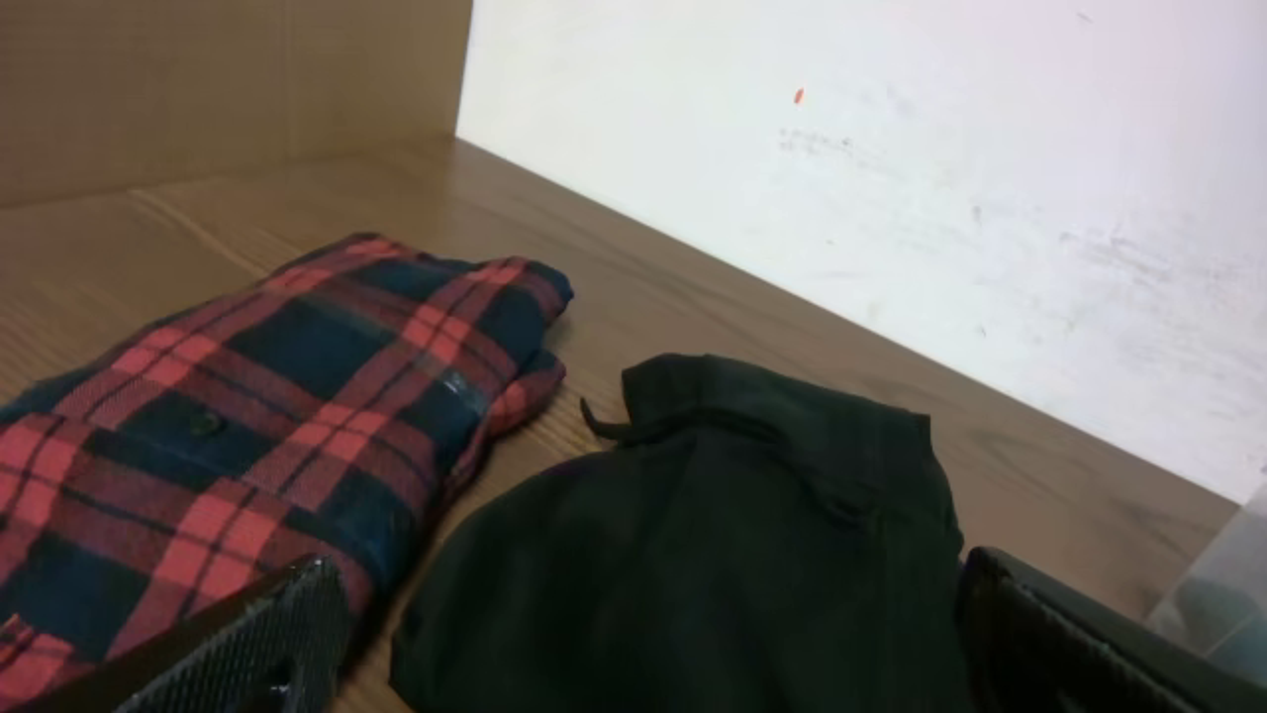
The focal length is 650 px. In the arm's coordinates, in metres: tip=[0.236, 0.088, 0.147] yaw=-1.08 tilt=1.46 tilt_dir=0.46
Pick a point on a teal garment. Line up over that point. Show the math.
Teal garment: pixel (715, 571)
Spot straight below the gripper: below the picture
Gap right in the picture ≈ 0.068 m
Gap up in the picture ≈ 0.106 m
Picture right, in the arm's axes = (cos(yaw), sin(yaw)) = (cos(-1.08), sin(-1.08)) = (0.471, -0.882)
Picture up, in the arm's axes = (-sin(yaw), cos(yaw)) = (0.882, 0.471)
Move = gap right × picture right + gap up × picture up = 0.068 × (0.471, -0.882) + 0.106 × (0.882, 0.471) = (0.126, -0.010) m
New position = tip + move = (0.236, 0.088) + (0.126, -0.010) = (0.362, 0.078) m
Length of the move = √(0.126² + (-0.010)²) = 0.126 m
Lined up to begin with (within 0.02 m)? 0.126 ≥ 0.02, so no
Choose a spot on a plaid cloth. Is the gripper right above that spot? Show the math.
Plaid cloth: pixel (270, 434)
Spot straight below the gripper: below the picture
Gap right in the picture ≈ -0.109 m
Gap up in the picture ≈ 0.124 m
Picture right, in the arm's axes = (cos(yaw), sin(yaw)) = (cos(-1.08), sin(-1.08)) = (0.471, -0.882)
Picture up, in the arm's axes = (-sin(yaw), cos(yaw)) = (0.882, 0.471)
Move = gap right × picture right + gap up × picture up = -0.109 × (0.471, -0.882) + 0.124 × (0.882, 0.471) = (0.058, 0.155) m
New position = tip + move = (0.236, 0.088) + (0.058, 0.155) = (0.294, 0.243) m
Length of the move = √(0.058² + 0.155²) = 0.165 m
Lined up (within 0.02 m)? 0.165 ≥ 0.02, so no
